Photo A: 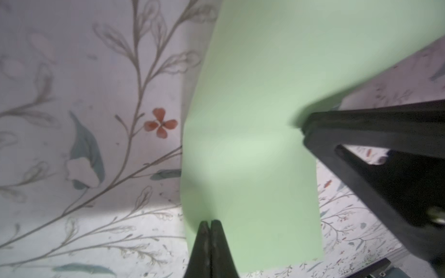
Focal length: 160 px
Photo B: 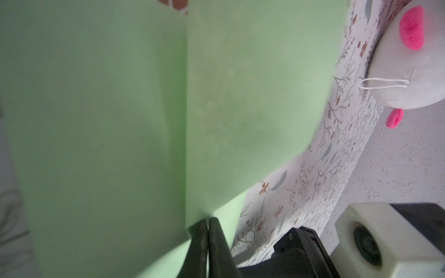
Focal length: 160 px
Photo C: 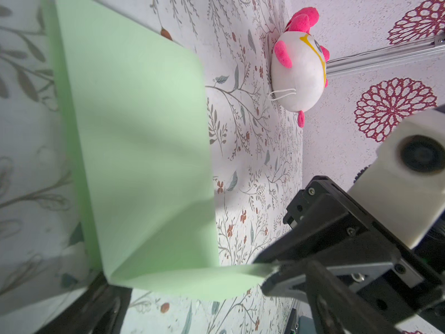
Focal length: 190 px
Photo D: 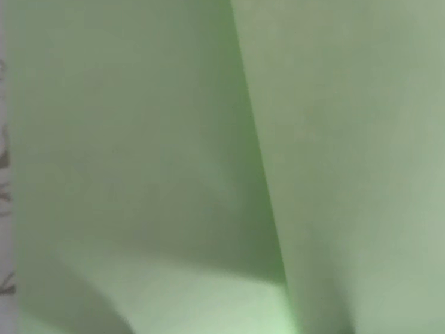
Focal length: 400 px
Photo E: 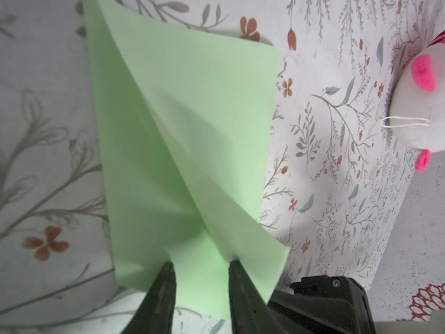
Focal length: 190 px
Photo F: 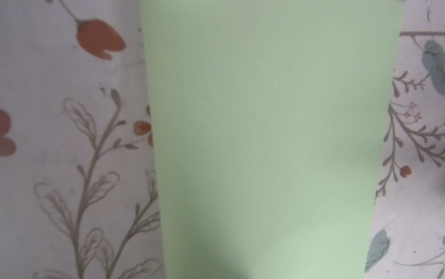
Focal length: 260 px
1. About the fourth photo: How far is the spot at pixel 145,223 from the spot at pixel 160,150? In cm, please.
1.5 centimeters
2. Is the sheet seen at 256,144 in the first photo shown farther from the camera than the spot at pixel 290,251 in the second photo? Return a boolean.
false
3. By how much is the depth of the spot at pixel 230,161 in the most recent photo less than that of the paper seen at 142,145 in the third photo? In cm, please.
2.0 centimeters
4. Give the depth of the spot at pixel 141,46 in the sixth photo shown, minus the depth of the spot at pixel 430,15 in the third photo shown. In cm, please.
-42.6 centimeters
